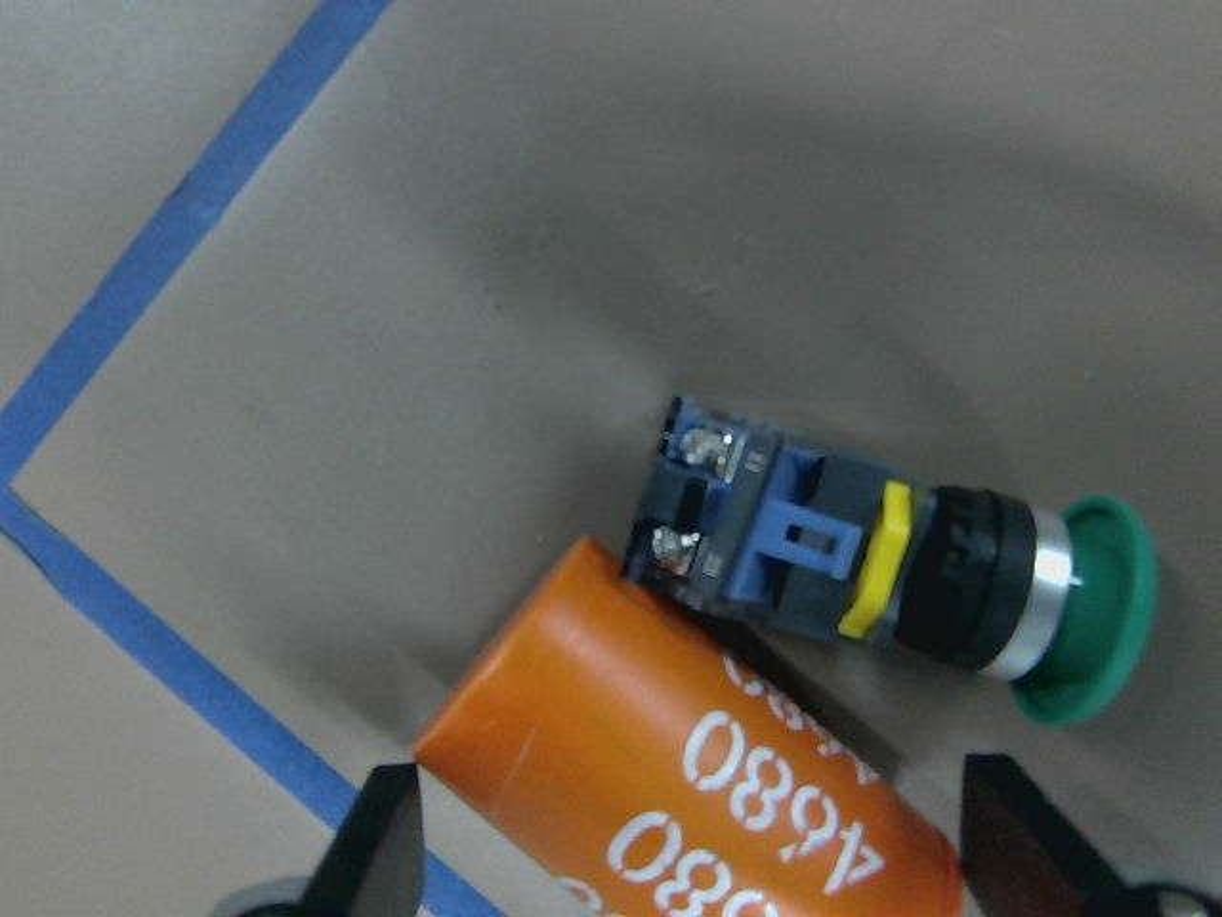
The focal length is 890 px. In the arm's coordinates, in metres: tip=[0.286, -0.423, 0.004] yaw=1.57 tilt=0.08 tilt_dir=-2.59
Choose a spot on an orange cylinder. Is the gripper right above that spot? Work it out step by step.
Orange cylinder: pixel (673, 788)
Where the gripper would land: (685, 779)
Offset right in the picture ≈ -0.002 m
Offset up in the picture ≈ 0.012 m
Picture right, in the arm's axes = (cos(yaw), sin(yaw)) = (cos(1.57), sin(1.57)) = (0.001, 1.000)
Picture up, in the arm's axes = (-sin(yaw), cos(yaw)) = (-1.000, 0.001)
Move = offset right × picture right + offset up × picture up = -0.002 × (0.001, 1.000) + 0.012 × (-1.000, 0.001) = (-0.012, -0.002) m
Target = tip + move = (0.286, -0.423) + (-0.012, -0.002) = (0.274, -0.425) m
Distance to move = √((-0.012)² + (-0.002)²) = 0.012 m
Lined up (within 0.02 m)? 0.012 < 0.02, so yes
